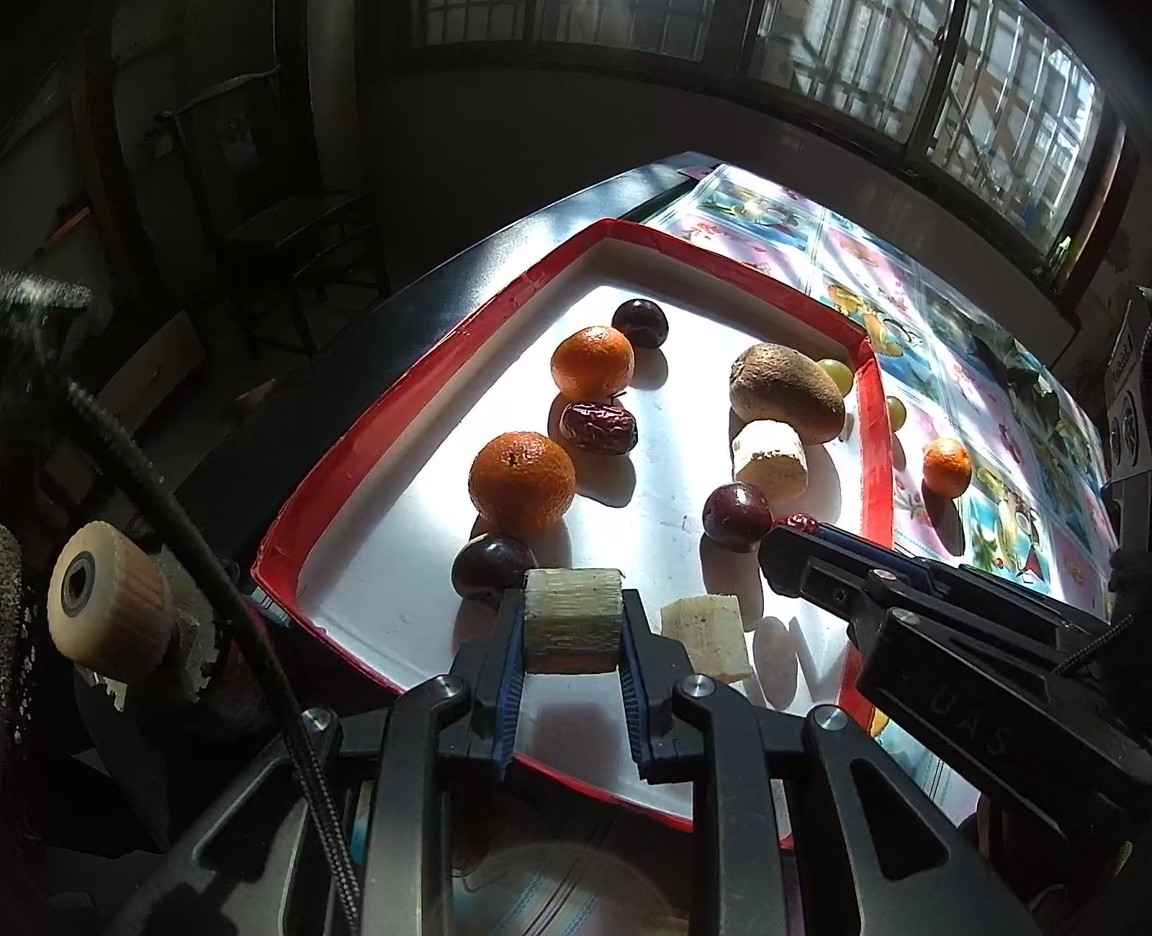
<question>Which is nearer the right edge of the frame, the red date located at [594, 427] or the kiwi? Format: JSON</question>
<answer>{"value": "the kiwi"}</answer>
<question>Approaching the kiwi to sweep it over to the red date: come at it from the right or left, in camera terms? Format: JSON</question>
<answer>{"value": "right"}</answer>
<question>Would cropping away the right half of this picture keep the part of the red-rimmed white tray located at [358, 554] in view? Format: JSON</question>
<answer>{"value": "yes"}</answer>
